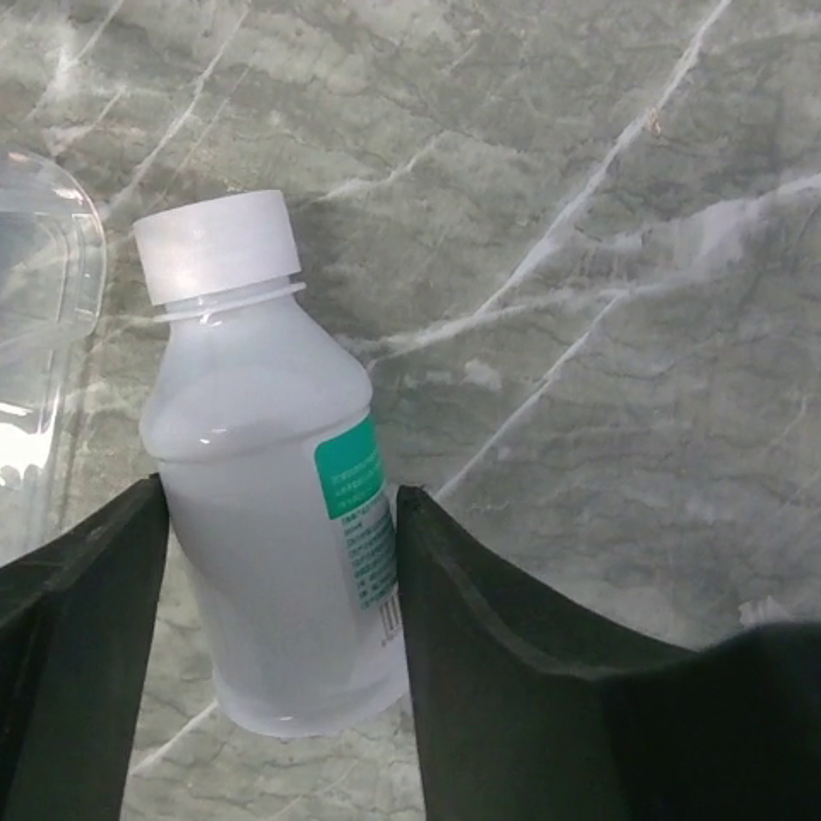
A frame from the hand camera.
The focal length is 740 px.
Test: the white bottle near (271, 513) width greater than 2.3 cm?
yes
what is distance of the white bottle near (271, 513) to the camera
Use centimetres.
12.9 cm
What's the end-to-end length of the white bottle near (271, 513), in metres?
0.099 m
